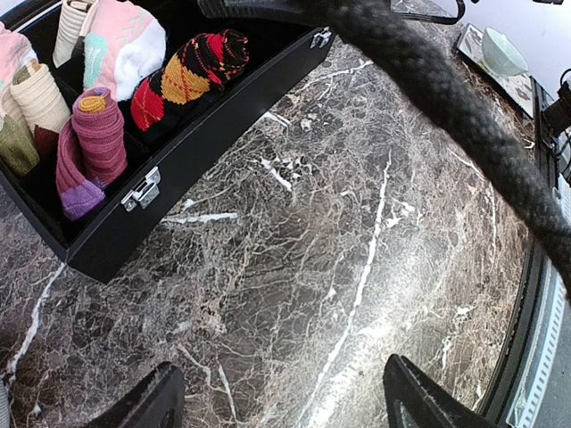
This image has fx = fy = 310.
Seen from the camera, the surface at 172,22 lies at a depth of 26.7 cm.
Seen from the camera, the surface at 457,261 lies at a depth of 28.6 cm.
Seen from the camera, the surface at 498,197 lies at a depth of 34.0 cm.
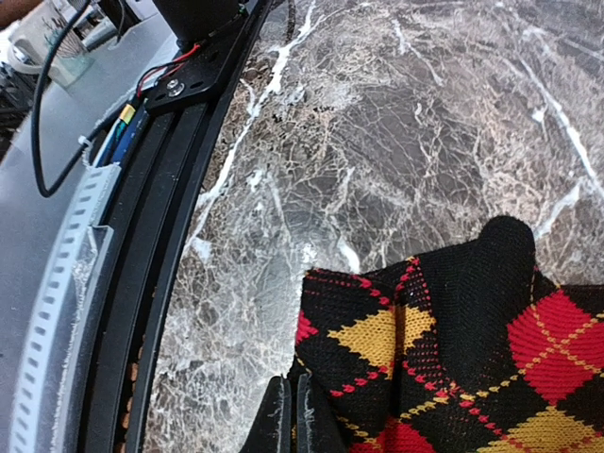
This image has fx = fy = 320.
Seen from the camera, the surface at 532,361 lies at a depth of 6.7 cm.
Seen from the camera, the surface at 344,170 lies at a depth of 13.8 cm.
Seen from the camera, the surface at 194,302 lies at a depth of 13.3 cm.
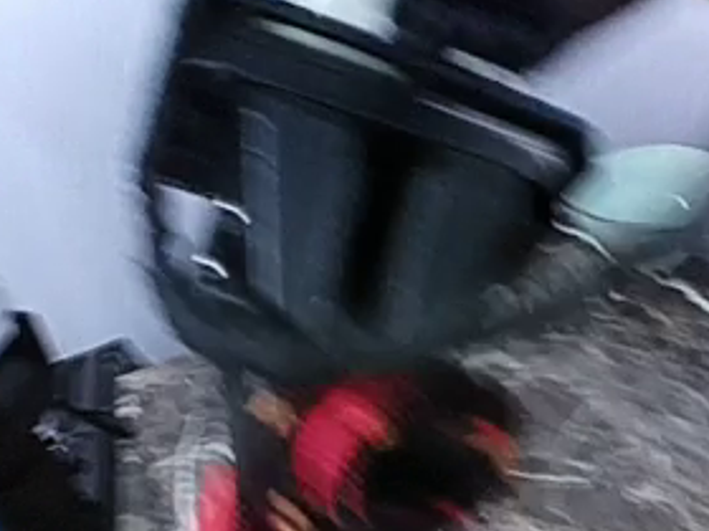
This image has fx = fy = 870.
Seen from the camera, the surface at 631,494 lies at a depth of 40.5 cm.
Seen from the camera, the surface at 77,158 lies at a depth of 61.9 cm.
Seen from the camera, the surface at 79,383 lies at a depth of 64.6 cm.
